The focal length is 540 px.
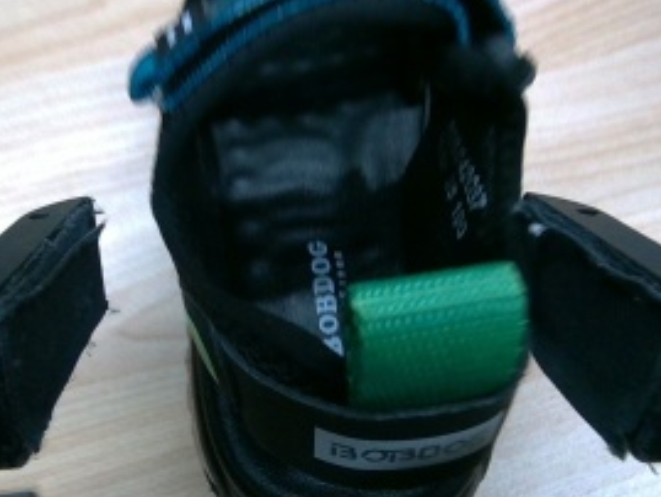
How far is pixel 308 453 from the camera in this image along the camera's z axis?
0.09 m

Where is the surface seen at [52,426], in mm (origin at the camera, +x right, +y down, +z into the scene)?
(-75, 48, 136)

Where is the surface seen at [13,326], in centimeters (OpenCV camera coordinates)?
(-4.3, 1.0, 6.7)

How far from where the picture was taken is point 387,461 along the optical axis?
0.08 meters

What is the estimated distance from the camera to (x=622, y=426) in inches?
3.09

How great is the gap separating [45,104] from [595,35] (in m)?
0.20

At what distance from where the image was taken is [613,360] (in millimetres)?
80

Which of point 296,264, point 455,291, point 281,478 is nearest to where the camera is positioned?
point 455,291

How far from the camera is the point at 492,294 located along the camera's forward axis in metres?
0.07

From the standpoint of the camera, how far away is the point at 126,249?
15.6 cm

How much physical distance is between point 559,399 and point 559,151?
78 mm

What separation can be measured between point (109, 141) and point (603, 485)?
0.17m

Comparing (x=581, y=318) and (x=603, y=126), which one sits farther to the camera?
(x=603, y=126)

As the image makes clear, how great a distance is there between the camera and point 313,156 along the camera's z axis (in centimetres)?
12.9

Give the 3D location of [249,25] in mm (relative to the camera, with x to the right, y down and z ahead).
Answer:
(-14, -38, 89)

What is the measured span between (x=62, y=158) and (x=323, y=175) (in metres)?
0.10

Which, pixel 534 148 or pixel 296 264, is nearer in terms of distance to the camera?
pixel 296 264

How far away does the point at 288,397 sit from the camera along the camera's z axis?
0.08m

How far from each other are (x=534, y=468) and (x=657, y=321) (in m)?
0.09

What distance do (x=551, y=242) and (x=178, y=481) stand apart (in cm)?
10.6

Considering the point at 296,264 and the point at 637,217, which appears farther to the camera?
the point at 637,217

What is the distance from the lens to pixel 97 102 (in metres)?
0.18

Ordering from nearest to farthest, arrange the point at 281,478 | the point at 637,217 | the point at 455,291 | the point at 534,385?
1. the point at 455,291
2. the point at 281,478
3. the point at 534,385
4. the point at 637,217
